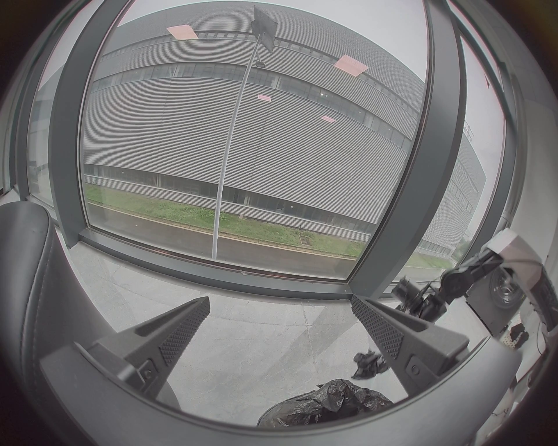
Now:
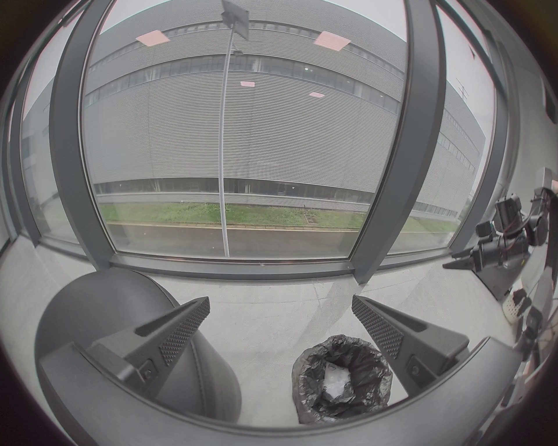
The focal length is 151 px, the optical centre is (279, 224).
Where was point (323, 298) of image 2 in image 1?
[312, 325]
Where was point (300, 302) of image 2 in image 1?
[281, 325]
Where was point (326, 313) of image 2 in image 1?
[312, 343]
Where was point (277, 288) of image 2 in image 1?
[257, 303]
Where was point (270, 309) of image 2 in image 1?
[243, 329]
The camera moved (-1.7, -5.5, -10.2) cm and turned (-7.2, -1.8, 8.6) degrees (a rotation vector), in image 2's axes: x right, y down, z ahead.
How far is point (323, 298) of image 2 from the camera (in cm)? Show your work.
In image 1: (312, 325)
Lens distortion: too large to triangulate
Depth ≈ 63.3 cm
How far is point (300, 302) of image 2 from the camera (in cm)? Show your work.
In image 1: (281, 325)
Lens distortion: too large to triangulate
Depth ≈ 60.8 cm
